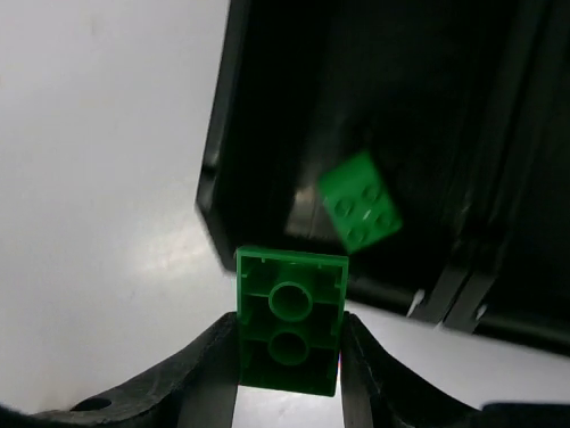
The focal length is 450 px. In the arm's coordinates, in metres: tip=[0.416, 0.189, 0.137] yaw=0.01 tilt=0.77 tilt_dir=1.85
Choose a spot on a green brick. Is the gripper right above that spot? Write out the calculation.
Green brick: pixel (290, 322)
Where the gripper would land: (289, 325)
Error right in the image ≈ 0.003 m
Error up in the image ≈ 0.003 m
Image right, in the arm's axes = (cos(yaw), sin(yaw)) = (cos(0.01), sin(0.01)) = (1.000, 0.010)
Image up, in the arm's axes = (-sin(yaw), cos(yaw)) = (-0.010, 1.000)
Move = error right × image right + error up × image up = 0.003 × (1.000, 0.010) + 0.003 × (-0.010, 1.000) = (0.003, 0.003) m
Target = tip + move = (0.416, 0.189) + (0.003, 0.003) = (0.419, 0.192) m
Length of the move = √(0.003² + 0.003²) = 0.004 m
Lined up (within 0.02 m)? 0.004 < 0.02, so yes
